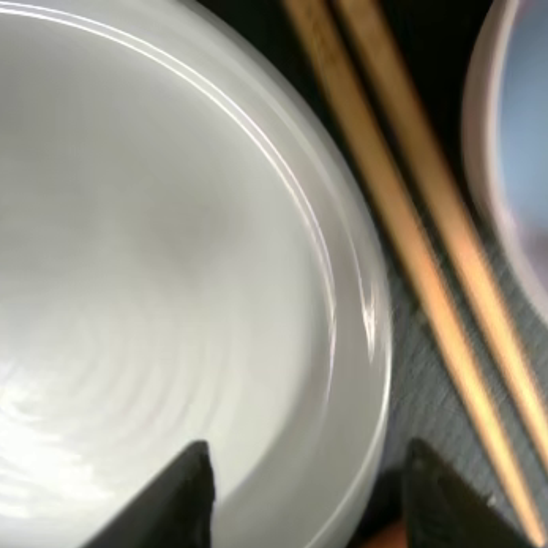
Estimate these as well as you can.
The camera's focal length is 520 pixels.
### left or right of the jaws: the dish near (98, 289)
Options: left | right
left

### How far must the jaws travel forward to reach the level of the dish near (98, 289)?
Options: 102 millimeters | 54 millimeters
54 millimeters

